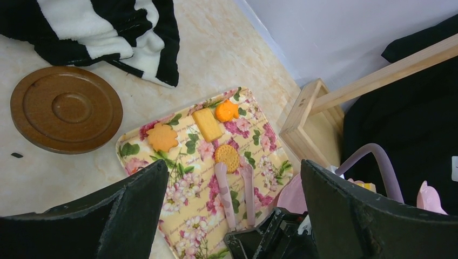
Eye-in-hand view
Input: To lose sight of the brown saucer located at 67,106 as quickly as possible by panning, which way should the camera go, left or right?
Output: right
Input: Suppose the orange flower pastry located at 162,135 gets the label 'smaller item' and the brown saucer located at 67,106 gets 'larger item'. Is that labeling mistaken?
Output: no
